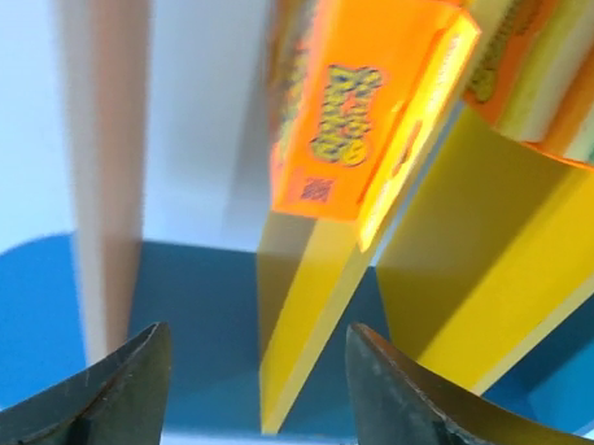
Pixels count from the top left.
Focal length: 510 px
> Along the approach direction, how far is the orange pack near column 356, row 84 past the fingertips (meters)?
Approximately 0.097 m.
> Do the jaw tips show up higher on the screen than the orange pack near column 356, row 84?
No.
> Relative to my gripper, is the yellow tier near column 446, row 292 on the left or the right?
Right!
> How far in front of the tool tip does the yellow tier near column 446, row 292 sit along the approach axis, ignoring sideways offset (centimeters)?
16.8 cm ahead.
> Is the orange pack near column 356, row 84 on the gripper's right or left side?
Looks like right.
